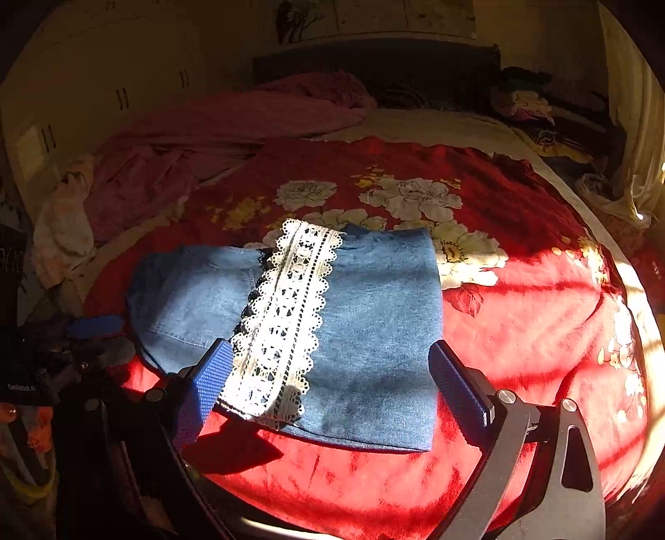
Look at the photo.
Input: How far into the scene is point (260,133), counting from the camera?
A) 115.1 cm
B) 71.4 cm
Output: B)
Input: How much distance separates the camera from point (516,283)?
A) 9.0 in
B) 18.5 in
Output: A)
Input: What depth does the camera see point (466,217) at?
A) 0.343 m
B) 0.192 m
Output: A)
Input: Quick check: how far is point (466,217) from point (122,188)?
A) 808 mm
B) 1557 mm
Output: A)
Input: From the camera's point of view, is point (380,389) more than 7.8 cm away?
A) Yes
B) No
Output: A)
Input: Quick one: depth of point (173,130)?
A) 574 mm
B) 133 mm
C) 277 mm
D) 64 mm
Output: A)
